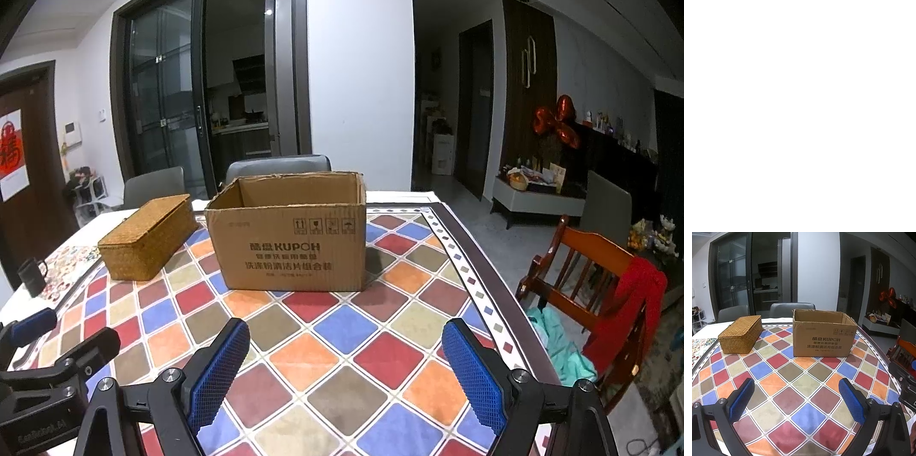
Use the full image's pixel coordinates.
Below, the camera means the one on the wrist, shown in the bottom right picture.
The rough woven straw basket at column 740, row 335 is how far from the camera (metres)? 0.363m
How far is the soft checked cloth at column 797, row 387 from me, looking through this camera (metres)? 0.298m
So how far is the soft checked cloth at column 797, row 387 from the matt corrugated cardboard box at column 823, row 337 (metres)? 0.186m
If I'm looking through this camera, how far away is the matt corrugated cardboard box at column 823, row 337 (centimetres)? 36.1cm
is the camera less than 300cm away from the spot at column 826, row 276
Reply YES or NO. YES
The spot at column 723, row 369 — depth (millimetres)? 323mm
